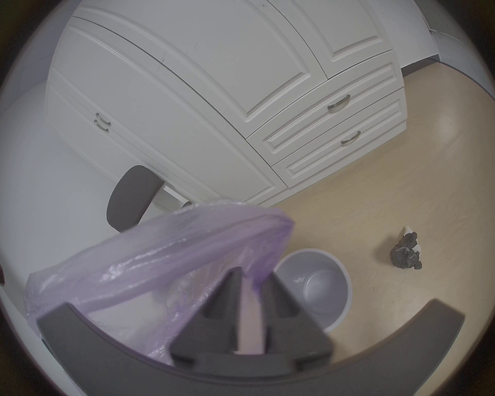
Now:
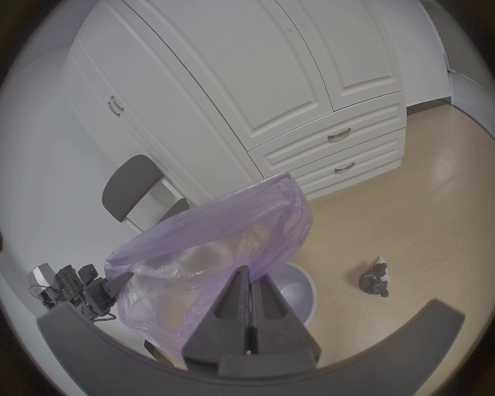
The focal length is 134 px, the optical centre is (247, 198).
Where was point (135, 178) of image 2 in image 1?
[135, 189]
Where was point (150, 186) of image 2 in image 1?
[152, 195]
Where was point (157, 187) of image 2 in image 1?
[159, 195]
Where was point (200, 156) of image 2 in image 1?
[197, 153]
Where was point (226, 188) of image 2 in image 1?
[230, 182]
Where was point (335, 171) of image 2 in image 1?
[341, 143]
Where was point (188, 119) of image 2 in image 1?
[177, 118]
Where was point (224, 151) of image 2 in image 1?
[221, 143]
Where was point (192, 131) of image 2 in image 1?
[184, 129]
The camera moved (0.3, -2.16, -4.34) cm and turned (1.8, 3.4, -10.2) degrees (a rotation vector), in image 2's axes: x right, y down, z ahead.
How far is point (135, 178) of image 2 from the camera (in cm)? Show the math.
In image 1: (135, 189)
Lens distortion: too large to triangulate
Depth: about 57.4 cm
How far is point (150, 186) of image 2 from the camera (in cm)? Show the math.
In image 1: (152, 195)
Lens distortion: too large to triangulate
Depth: about 62.7 cm
